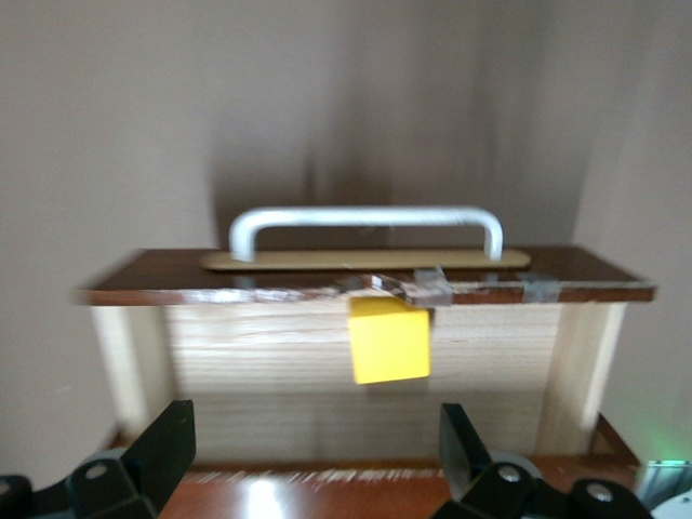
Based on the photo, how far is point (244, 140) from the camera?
15.16 inches

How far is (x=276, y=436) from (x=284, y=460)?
27 millimetres

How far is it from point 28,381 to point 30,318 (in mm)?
88

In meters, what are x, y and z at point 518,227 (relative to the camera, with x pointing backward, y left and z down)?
(-0.421, -0.171, -0.034)

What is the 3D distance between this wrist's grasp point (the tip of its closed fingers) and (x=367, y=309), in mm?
123

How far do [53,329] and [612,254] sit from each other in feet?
1.993

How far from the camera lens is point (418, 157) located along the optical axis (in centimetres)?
39.3

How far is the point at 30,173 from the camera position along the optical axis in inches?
15.47

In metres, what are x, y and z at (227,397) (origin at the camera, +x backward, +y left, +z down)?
(-0.337, 0.098, 0.110)

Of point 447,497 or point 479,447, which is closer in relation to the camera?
point 479,447

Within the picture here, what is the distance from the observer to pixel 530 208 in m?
0.413

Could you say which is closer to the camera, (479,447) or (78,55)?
(479,447)

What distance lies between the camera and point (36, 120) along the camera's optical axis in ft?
1.229

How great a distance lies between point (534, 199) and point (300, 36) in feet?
0.871

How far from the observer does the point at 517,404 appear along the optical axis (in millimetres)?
345

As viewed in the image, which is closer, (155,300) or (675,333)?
(155,300)

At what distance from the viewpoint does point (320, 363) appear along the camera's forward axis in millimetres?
328

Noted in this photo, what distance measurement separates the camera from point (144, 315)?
27.8 cm

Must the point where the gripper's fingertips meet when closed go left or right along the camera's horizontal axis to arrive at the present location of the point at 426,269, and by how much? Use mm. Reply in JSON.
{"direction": "right", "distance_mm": 59}

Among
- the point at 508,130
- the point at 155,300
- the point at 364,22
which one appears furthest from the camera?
the point at 508,130

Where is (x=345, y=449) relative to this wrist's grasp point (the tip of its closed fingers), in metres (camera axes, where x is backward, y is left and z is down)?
(-0.195, -0.008, 0.102)

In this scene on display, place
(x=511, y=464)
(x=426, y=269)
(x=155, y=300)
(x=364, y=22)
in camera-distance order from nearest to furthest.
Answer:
(x=511, y=464) → (x=155, y=300) → (x=426, y=269) → (x=364, y=22)

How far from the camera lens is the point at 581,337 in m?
0.294

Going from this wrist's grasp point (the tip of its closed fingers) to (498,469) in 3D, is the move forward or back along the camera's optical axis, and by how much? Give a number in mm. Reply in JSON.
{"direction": "back", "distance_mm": 58}

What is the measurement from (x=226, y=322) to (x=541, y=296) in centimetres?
21.6

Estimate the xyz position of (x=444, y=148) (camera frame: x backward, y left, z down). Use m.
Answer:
(-0.390, -0.090, -0.105)

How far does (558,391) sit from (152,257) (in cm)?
31.5
